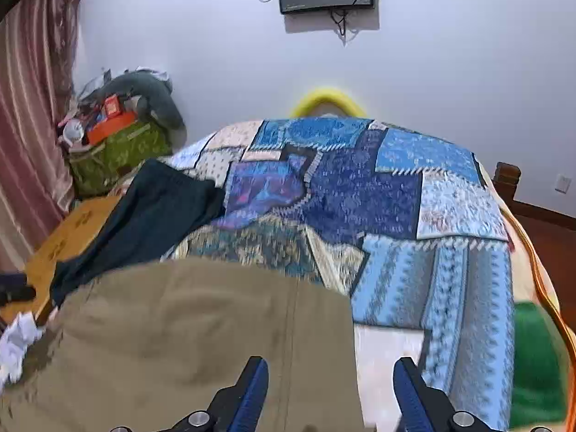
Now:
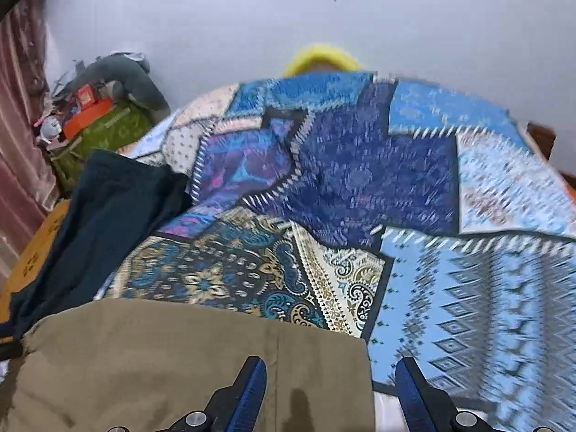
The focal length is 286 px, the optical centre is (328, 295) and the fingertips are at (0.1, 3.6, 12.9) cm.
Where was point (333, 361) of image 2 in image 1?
[329, 304]
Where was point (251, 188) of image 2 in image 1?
[275, 203]
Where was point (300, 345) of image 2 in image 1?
[310, 293]
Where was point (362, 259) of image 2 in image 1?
[350, 252]
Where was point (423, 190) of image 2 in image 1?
[394, 211]
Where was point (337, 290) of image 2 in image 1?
[333, 268]
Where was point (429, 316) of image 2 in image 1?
[391, 285]
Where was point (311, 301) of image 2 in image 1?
[316, 272]
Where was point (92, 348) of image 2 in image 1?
[159, 293]
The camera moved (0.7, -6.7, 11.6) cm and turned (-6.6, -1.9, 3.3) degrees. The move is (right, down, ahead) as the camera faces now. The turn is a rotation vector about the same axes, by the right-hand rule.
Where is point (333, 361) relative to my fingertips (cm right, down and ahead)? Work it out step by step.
Match in image 1: (329, 304)
Lens distortion: small
With the camera's turn undone = (329, 304) rotated by (6.6, 1.9, -3.3) degrees = (338, 271)
Shift in y = 271 - 361 = -90 px
Pixels from centre = 271 - 295 = -24 px
Depth = (focal length × move down - pixels from centre × move ahead) / shift = (286 × (-6.7) - (-24) × 11.6) / (-90) = (-1916.2 - (-278.4)) / (-90) = -1637.8 / (-90) = 18.2 cm
Right of the camera = (x - centre x) × depth / focal length = (333 - 328) × 18.2 / 286 = 0.3 cm
Down from the camera = (y - centre y) × depth / focal length = (361 - 295) × 18.2 / 286 = 4.2 cm
From the fingertips = (right, down, depth) - fingertips = (0.3, 4.2, 18.2) - (0.1, 3.6, 12.9) = (0.2, 0.6, 5.3) cm
Would closing now pinch that exact spot? no
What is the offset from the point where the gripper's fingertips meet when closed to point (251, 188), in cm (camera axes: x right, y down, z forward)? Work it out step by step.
Match in image 1: (275, 203)
Lens distortion: too large to triangulate
Estimated depth ≈ 28.8 cm
Right of the camera ≈ -8.4 cm
Down from the camera ≈ -11.7 cm
From the fingertips = (right, down, depth) - fingertips = (-8.4, -11.7, 28.8) - (0.1, 3.6, 12.9) = (-8.5, -15.3, 15.9) cm
Would closing now pinch that exact spot? no
